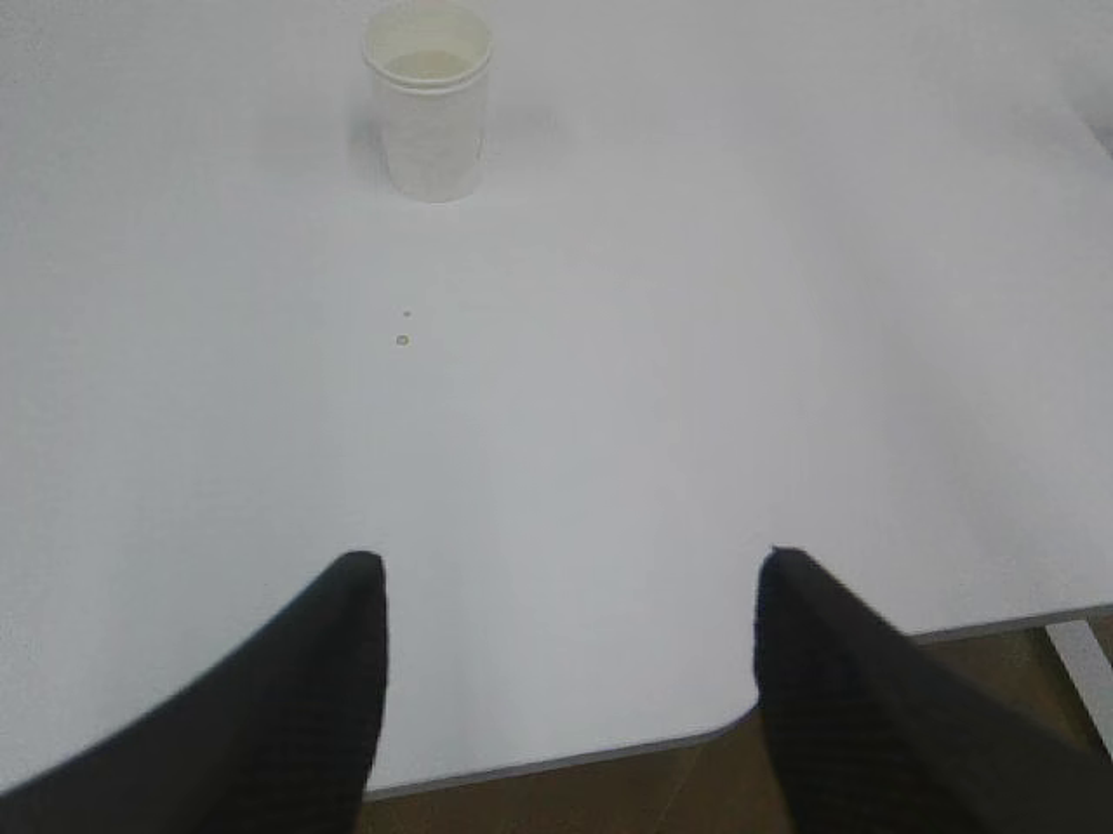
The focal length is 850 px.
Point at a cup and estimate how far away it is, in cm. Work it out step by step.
Position in the image: (428, 101)
Opposite edges: (373, 101), (486, 101)
Span in the image = 486 − 373 = 113 px
Real span ≈ 5.9 cm
Distance = focal length × real span ÷ span in the image = 850 × 5.9 ÷ 113 = 44.4 cm
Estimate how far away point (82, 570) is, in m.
0.35
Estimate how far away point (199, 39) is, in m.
0.57
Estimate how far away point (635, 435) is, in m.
0.41
